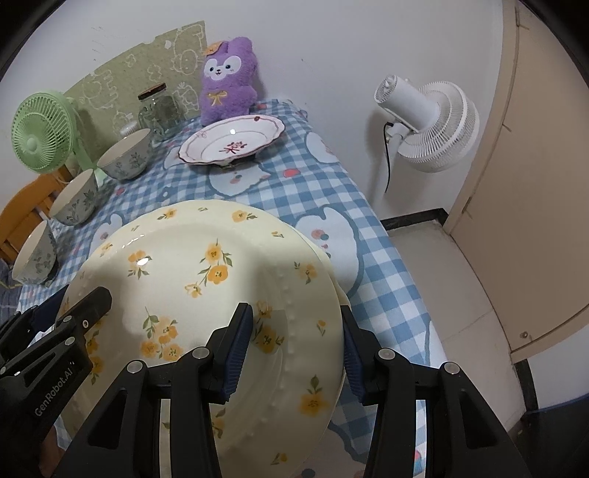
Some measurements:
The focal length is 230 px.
Input: How far does the spot at 477,332 sit from the spot at 402,302? Report lengths in mm. Just the number.
Output: 1051
Input: How far would I have to move to get from the spot at 335,266 to the spot at 462,139 in a straight line? Report lengths in mm. Just the number.
Output: 475
Input: Please tell me the depth of the spot at 462,139 as seen from the camera. Report lengths in mm. Just the number.
Output: 365
Input: The spot at 335,266 and the spot at 237,321: which one is nearer to the camera?
Output: spot at 237,321
Input: Distance of the spot at 238,357 from the lens? Report lengths in mm. Just the number.
Output: 85
Input: What's the distance from my viewpoint to the spot at 300,408? Report lengths in mm. Just the number.
Output: 79
Input: Which of the spot at 402,302 and the spot at 477,332 is at the front, depth-wise?
Output: spot at 402,302
Input: The spot at 300,408 is how far from the spot at 237,321? Report lengths in mm. Just the number.
Output: 48
